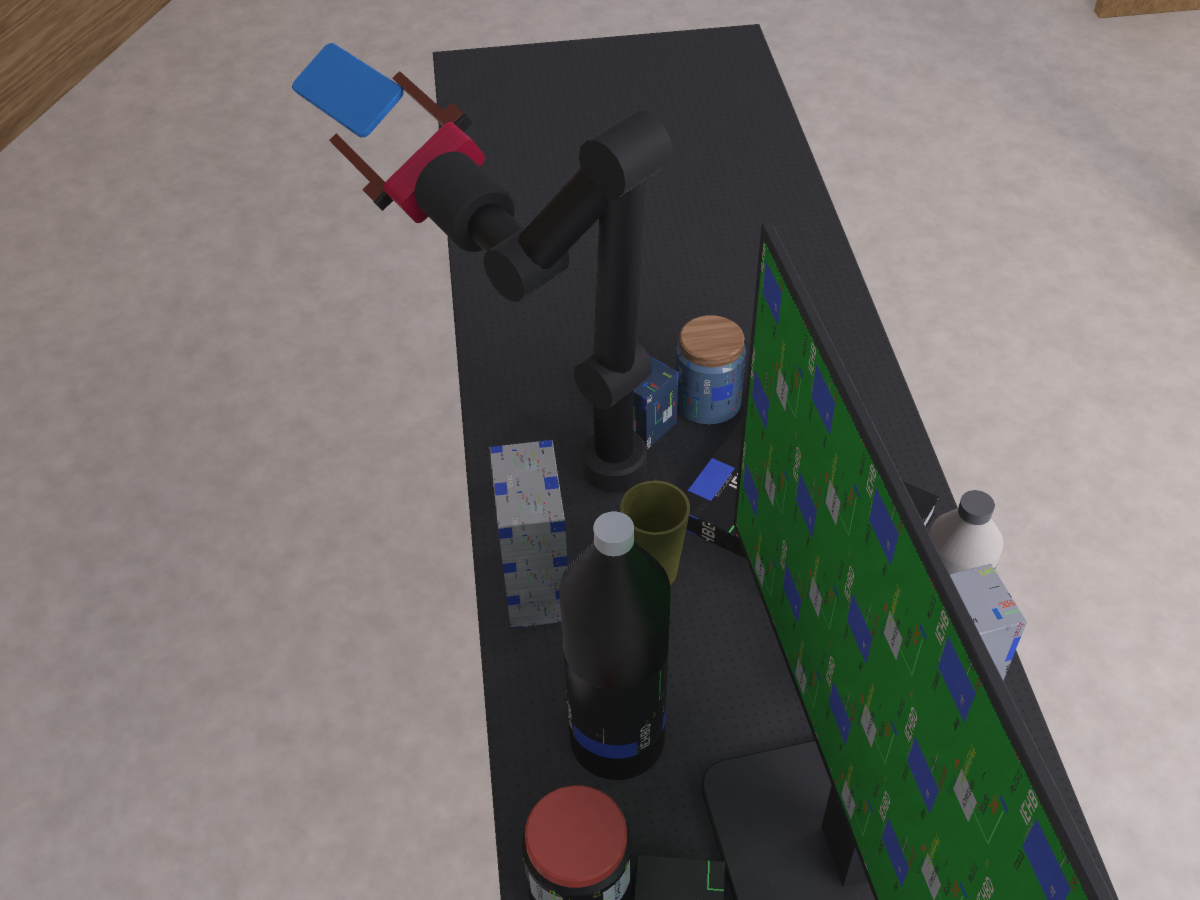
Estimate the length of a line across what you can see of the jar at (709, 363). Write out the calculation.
Physical size ≈ 11.9 cm
Edges: (707, 423), (712, 316)
Size in pixels = √((712 − 707)² + (423 − 316)²) = 107 px
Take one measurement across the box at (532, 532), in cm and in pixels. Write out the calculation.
Physical size ≈ 5.9 cm
Edges: (499, 537), (564, 529)
Size in pixels = √((564 − 499)² + (537 − 529)²) = 65 px
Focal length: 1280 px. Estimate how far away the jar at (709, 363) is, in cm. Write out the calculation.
Distance = focal length × physical size / size in pixels = 1280 × 11.9 / 107 = 142.4 cm
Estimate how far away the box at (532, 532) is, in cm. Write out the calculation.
Distance = focal length × physical size / size in pixels = 1280 × 5.9 / 65 = 116.2 cm
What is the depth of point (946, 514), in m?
1.183
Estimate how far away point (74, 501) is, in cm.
257.0
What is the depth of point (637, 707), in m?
1.065
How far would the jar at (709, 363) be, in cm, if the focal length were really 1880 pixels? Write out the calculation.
Distance = focal length × physical size / size in pixels = 1880 × 11.9 / 107 = 209.1 cm
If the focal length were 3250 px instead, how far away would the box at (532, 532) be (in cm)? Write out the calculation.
Distance = focal length × physical size / size in pixels = 3250 × 5.9 / 65 = 295.0 cm
